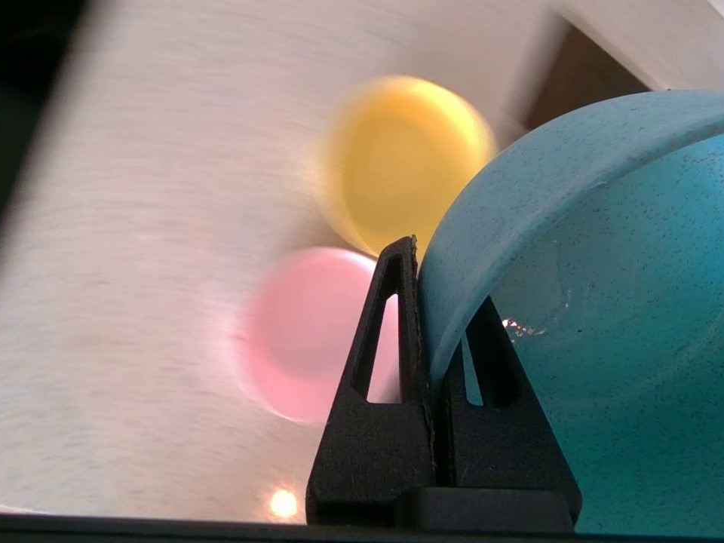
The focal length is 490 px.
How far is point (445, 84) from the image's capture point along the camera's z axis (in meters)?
0.374

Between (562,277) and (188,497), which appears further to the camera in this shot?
(188,497)

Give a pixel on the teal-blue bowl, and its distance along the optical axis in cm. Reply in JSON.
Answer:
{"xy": [640, 301], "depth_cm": 15.1}

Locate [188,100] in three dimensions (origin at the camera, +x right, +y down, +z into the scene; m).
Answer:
(-0.110, -0.108, 0.309)

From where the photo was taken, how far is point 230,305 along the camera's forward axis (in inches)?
13.39

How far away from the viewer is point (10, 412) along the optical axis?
0.303 metres

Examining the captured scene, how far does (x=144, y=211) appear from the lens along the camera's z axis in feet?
1.019

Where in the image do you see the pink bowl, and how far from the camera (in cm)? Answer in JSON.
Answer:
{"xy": [310, 331], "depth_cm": 35.8}

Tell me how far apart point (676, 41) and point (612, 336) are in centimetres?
44.4

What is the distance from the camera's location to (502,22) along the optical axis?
0.386m

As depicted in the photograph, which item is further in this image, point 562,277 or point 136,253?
point 136,253

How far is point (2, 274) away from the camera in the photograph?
11.42 inches

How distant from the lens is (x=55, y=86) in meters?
0.282

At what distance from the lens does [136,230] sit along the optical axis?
311mm

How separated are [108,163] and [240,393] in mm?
176

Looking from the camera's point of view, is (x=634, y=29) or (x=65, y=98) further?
(x=634, y=29)

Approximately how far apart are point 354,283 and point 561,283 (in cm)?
20.6

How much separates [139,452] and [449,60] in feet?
1.190

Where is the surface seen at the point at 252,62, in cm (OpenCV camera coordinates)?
(-7.2, -13.6, 31.9)

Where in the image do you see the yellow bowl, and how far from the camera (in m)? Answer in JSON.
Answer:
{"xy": [407, 159], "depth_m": 0.366}
